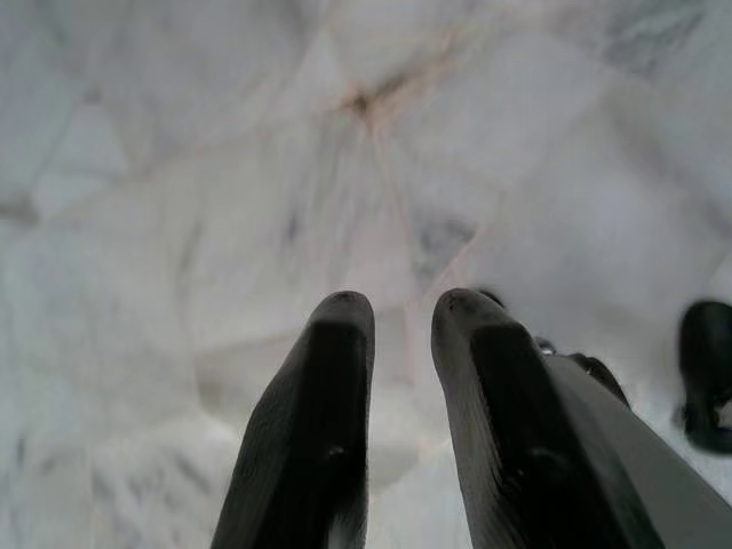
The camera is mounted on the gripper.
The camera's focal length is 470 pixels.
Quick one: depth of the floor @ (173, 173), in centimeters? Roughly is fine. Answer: about 82 centimeters
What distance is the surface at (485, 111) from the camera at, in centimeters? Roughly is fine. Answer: about 69 centimeters
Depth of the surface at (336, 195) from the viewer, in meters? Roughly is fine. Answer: about 0.73 meters
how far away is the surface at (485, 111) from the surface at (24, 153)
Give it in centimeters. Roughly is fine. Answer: about 85 centimeters
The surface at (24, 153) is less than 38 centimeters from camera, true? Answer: no
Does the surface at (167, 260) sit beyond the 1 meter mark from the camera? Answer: no
